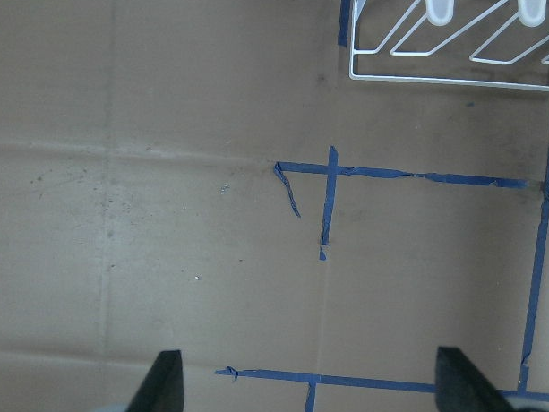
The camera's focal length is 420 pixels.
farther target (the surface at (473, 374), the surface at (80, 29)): the surface at (80, 29)
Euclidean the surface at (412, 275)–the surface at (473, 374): 365 mm
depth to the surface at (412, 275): 473 mm
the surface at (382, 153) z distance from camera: 464 mm
